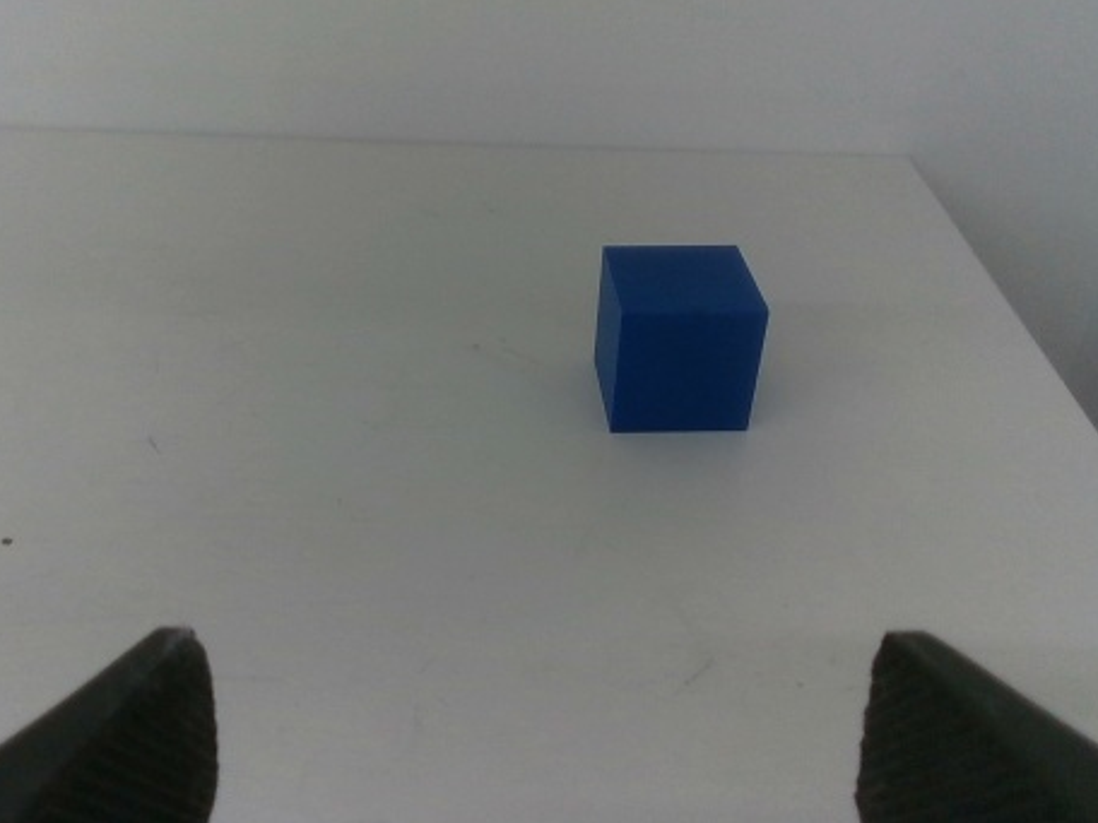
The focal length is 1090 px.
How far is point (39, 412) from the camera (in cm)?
40.3
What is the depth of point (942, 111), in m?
0.600
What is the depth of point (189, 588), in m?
0.330
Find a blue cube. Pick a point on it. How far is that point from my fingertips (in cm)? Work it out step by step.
Where the fingertips would meet: at (537, 710), depth: about 11.9 cm
Blue cube: at (682, 340), depth: about 37.7 cm
Ahead = object depth - fingertip depth = 37.7 - 11.9 = 25.8 cm
Right of the fingertips: about 6.6 cm
Down from the fingertips: about -5.9 cm
Distance = sqrt(ahead^2 + right^2 + down^2) = sqrt(25.8^2 + 6.6^2 + (-5.9)^2) = 27.3 cm
